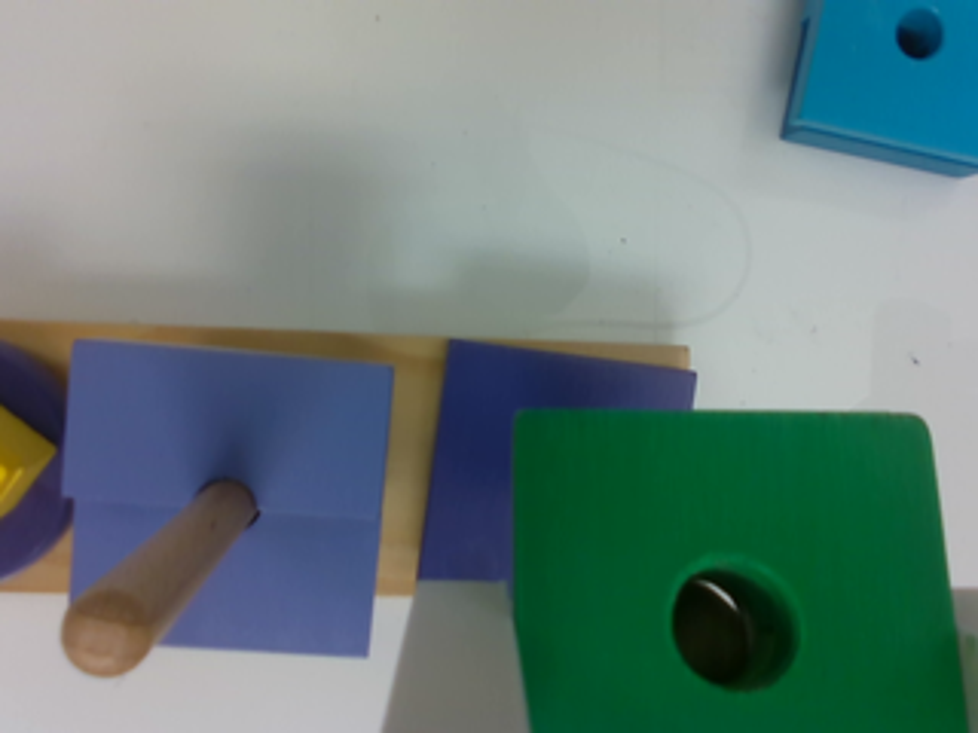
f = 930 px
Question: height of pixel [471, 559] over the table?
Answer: approximately 3.7 cm

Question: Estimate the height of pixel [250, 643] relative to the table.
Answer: approximately 7.9 cm

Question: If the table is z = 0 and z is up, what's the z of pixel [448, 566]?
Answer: approximately 3.6 cm

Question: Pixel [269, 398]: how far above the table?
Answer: approximately 8.8 cm

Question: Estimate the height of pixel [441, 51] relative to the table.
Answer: approximately 0.0 cm

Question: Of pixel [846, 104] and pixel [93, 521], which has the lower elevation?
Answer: pixel [846, 104]

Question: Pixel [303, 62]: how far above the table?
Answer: approximately 0.0 cm

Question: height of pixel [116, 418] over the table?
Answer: approximately 8.9 cm

